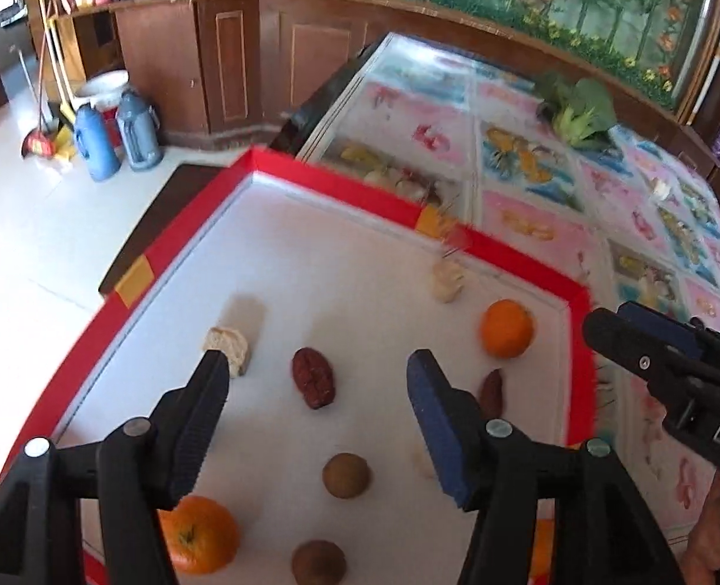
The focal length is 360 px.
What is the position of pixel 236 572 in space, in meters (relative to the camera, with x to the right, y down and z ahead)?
(-0.048, 0.125, 0.116)

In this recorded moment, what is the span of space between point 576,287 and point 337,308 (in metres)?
0.170

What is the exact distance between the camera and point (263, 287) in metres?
0.199

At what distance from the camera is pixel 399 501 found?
150 millimetres

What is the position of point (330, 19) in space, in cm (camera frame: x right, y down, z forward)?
(-7.5, -96.2, 101.1)

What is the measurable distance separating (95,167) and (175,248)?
1.505 meters

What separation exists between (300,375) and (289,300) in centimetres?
5.0

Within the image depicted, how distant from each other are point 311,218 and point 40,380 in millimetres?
1118

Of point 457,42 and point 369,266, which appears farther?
point 457,42

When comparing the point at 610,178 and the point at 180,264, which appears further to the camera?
the point at 610,178

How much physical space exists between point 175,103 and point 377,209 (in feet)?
4.746

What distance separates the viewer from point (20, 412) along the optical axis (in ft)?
2.239

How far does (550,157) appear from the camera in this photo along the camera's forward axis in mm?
374

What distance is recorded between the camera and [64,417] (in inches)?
4.93

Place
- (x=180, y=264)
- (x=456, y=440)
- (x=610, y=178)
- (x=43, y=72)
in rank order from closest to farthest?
(x=456, y=440) < (x=180, y=264) < (x=610, y=178) < (x=43, y=72)

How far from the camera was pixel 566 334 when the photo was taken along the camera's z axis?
0.741 feet

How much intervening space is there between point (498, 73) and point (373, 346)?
57.8 centimetres

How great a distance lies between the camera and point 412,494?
15.2 centimetres

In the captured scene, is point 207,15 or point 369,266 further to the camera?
point 207,15

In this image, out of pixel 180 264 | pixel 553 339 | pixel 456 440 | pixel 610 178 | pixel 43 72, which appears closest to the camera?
pixel 456 440

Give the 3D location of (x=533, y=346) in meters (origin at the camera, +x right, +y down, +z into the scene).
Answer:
(0.114, 0.036, 0.216)

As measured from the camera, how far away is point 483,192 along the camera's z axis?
0.306m

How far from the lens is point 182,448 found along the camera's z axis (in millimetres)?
67
